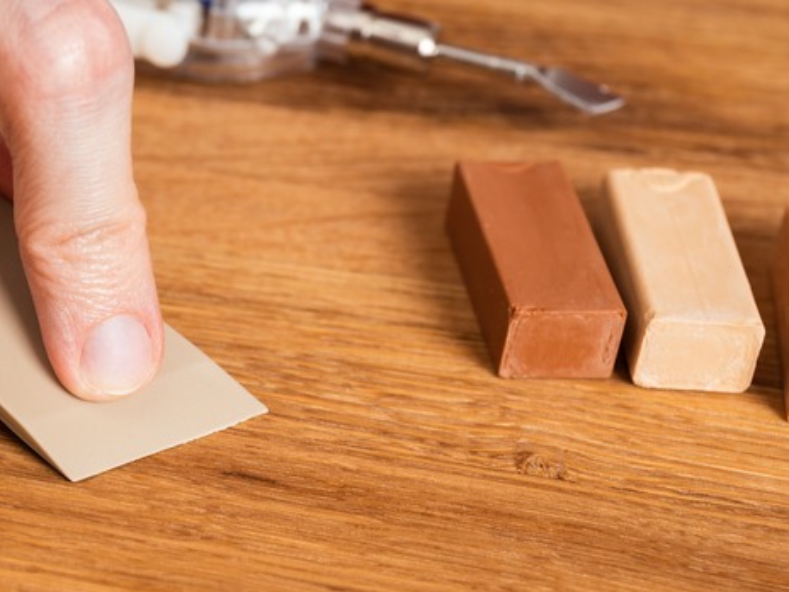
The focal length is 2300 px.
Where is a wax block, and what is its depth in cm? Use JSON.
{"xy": [681, 283], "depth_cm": 30.1}
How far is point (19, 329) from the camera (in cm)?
29.4
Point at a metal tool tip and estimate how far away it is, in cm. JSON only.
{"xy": [578, 91], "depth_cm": 36.9}
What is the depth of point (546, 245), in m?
0.307
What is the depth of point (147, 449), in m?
0.283
